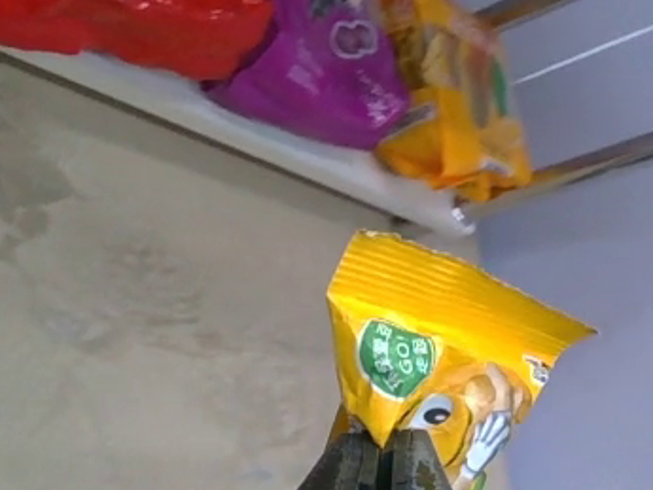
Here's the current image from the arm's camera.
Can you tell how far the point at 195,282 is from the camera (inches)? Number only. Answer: 20.2
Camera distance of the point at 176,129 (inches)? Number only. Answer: 21.2
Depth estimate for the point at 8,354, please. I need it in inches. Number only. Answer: 15.9
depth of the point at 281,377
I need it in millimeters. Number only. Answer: 550
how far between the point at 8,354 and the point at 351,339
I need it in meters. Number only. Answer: 0.312
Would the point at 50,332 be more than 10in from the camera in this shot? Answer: yes
